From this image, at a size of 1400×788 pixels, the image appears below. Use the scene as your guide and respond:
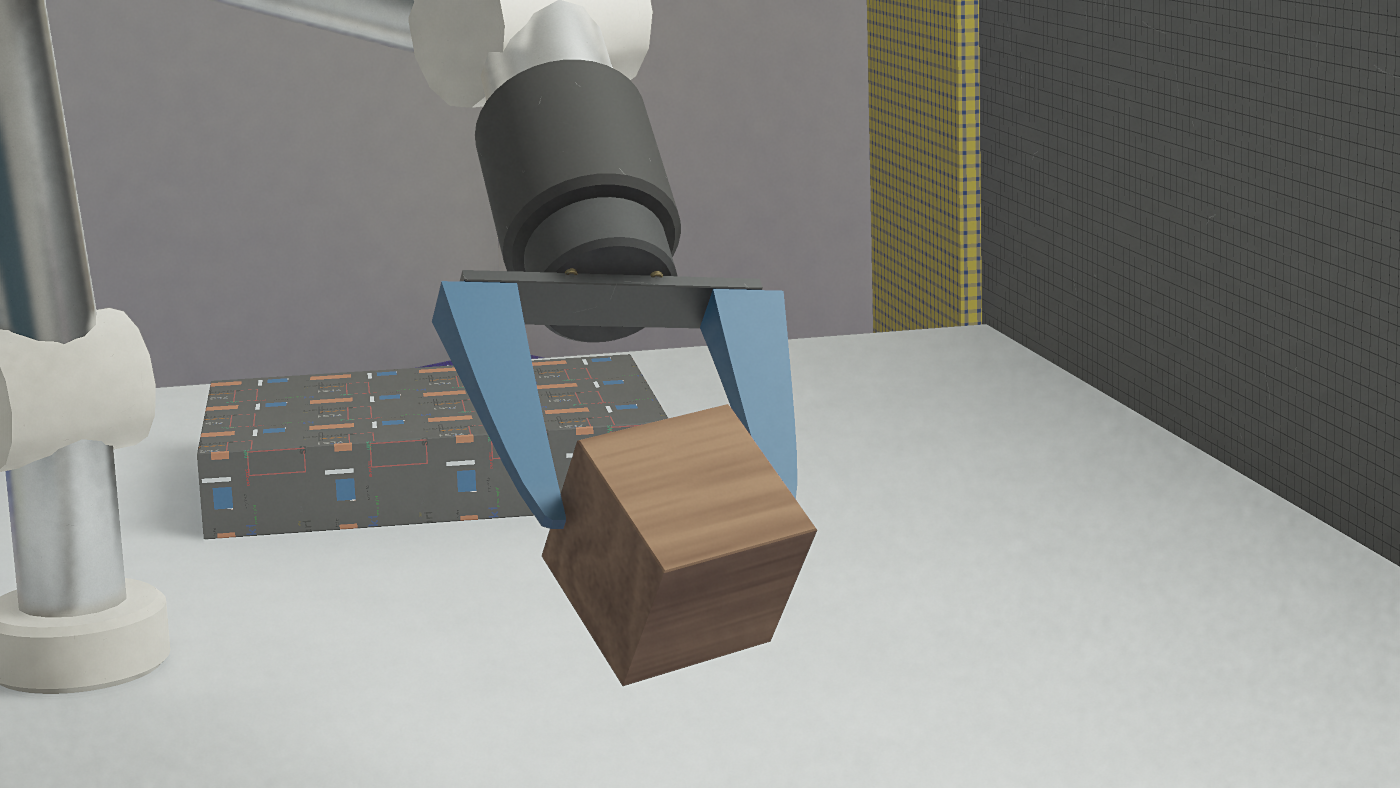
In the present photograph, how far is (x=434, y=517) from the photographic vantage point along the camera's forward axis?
5.091 ft

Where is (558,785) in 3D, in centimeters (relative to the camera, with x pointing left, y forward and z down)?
(6.3, 112.3, 17.4)

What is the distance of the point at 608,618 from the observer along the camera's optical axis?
0.876 m

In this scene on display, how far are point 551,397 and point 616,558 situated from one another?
0.779 metres

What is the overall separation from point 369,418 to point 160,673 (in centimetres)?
33.6

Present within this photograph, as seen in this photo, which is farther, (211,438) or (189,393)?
(189,393)

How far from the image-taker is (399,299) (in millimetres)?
6197

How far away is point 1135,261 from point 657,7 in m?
4.132

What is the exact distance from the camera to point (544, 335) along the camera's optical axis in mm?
6309

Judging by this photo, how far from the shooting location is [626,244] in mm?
955

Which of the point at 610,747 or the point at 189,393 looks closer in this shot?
the point at 610,747

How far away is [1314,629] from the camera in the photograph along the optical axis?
129.8 cm

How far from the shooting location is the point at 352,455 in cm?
153.6

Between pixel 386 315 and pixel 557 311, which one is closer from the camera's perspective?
pixel 557 311

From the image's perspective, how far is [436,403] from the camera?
1631 mm

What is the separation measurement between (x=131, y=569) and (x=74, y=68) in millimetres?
4243

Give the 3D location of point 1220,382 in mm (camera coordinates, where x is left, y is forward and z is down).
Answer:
(-334, 1622, -7)
